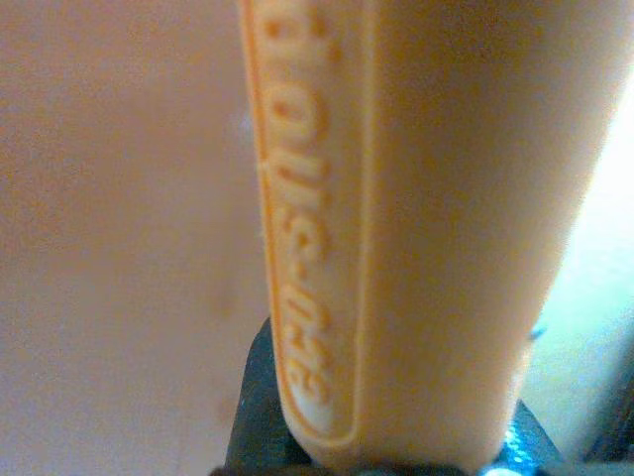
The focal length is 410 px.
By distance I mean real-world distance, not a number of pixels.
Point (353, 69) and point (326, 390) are 1.8 in apart.
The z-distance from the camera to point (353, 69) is 1.8 in.
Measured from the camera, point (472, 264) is 2.0 in away.
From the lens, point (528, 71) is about 1.6 in away.
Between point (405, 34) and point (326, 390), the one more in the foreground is point (405, 34).
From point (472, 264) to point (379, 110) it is 0.9 in.
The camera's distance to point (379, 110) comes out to 1.8 in.
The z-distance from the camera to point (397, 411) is 2.3 in.
